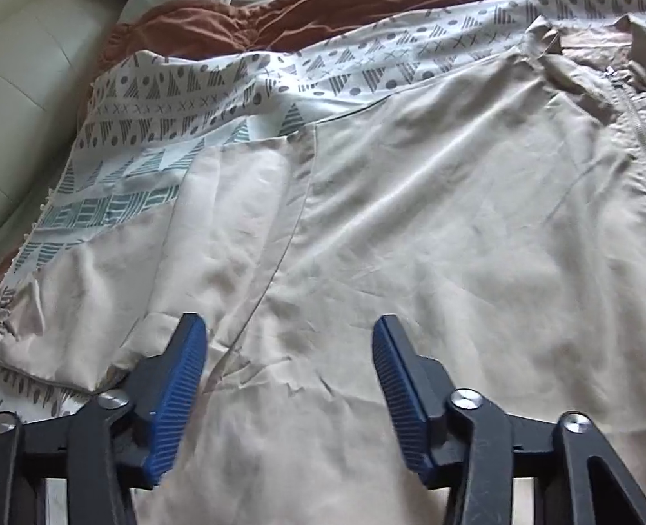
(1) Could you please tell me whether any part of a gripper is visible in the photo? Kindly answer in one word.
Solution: Yes
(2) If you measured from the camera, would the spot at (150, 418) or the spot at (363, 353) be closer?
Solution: The spot at (150, 418) is nearer.
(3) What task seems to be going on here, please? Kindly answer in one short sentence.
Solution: The gripper seems to be handling or folding a garment that is laid out flat.
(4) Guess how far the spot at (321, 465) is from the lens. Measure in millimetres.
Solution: About 181mm from the camera.
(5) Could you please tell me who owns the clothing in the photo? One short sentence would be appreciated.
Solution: I can't tell who owns the clothing from this photo.
